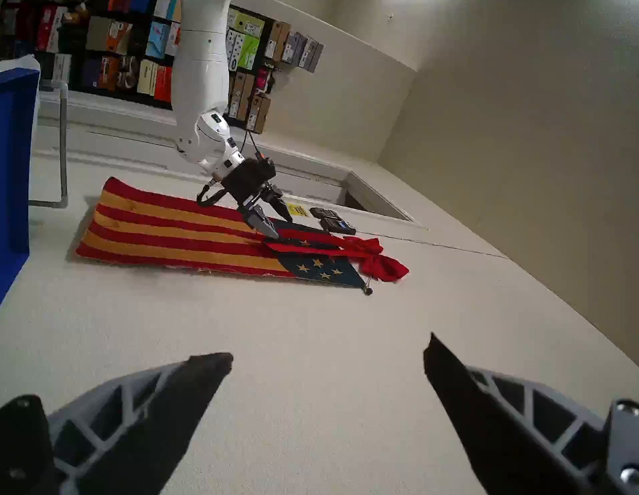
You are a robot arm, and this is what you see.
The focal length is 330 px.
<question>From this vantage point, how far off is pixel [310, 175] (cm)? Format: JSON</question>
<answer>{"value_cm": 233.3}</answer>
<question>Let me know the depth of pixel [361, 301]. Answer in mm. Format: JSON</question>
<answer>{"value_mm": 870}</answer>
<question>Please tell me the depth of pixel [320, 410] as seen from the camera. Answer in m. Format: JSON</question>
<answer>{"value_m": 0.519}</answer>
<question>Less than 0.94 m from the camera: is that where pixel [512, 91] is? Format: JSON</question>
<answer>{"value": false}</answer>
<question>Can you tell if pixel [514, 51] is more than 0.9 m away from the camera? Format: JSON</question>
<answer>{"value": true}</answer>
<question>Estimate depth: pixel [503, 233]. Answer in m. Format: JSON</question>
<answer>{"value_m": 1.902}</answer>
